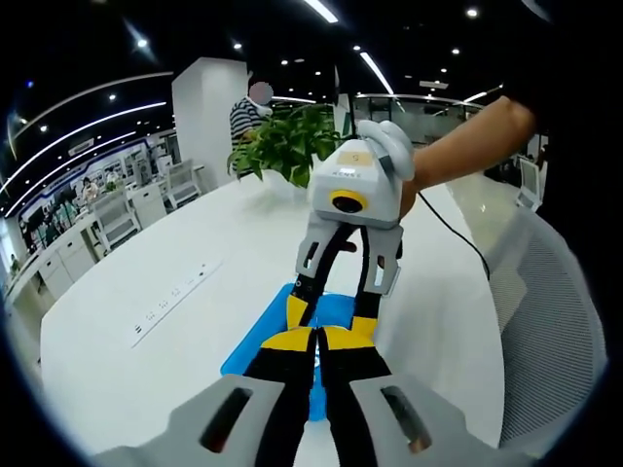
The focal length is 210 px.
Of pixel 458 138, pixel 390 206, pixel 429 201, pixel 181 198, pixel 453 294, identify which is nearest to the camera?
pixel 390 206

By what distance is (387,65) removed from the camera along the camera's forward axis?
131.75 inches

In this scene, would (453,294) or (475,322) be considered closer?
(475,322)

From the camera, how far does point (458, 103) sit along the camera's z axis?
12.462ft

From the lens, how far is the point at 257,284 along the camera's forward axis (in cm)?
37.7

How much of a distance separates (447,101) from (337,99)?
4632 millimetres

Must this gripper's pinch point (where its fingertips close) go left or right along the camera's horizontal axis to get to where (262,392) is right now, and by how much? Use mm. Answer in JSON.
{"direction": "left", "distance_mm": 20}

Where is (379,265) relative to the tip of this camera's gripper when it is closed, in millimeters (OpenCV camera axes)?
(53, -32, 60)

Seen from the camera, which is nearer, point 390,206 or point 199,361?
point 390,206

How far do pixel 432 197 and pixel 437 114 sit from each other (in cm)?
565.7

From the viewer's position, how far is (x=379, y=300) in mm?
168

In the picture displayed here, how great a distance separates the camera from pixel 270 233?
1.819 ft

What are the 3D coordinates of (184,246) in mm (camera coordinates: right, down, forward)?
(-396, 35, 529)

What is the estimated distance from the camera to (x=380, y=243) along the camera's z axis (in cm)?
17.7

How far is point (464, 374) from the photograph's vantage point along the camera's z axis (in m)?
0.169

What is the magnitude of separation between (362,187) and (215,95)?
3.430m

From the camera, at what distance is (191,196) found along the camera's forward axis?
236.4 cm

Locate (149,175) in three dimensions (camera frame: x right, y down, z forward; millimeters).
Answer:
(-2567, -918, 2304)

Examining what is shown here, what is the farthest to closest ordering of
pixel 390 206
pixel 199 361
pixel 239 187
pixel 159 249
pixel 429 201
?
pixel 239 187, pixel 429 201, pixel 159 249, pixel 199 361, pixel 390 206

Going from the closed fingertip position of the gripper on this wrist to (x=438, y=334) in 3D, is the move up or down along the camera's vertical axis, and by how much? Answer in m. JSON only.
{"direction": "down", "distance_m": 0.087}

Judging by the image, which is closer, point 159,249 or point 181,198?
point 159,249

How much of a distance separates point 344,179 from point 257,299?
0.287 m

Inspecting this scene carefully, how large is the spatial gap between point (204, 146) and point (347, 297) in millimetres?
3187

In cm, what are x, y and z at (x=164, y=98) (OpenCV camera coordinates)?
(-345.0, -312.0, 294.3)

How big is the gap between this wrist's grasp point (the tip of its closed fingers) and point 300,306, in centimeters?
7.2

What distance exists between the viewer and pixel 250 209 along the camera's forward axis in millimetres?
728

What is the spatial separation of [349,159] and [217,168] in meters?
3.121
